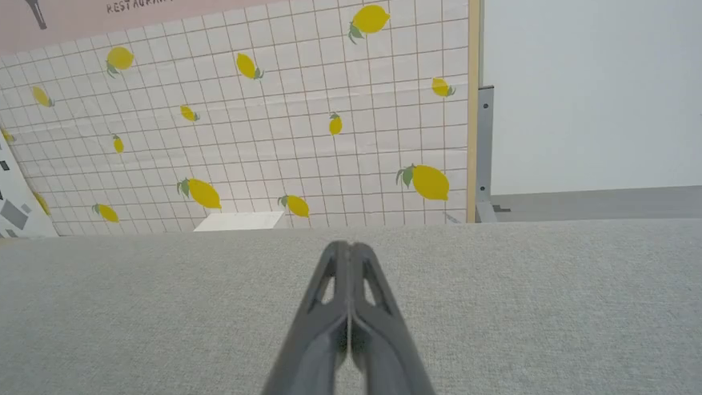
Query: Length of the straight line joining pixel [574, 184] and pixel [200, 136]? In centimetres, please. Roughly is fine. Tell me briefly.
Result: That's roughly 96 centimeters.
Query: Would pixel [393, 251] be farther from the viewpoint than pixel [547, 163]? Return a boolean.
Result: False
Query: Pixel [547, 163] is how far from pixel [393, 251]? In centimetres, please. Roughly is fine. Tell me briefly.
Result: About 81 centimeters, straight-line.
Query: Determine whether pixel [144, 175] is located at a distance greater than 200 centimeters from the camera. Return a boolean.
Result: False
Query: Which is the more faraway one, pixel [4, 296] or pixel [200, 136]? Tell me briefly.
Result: Pixel [200, 136] is farther.
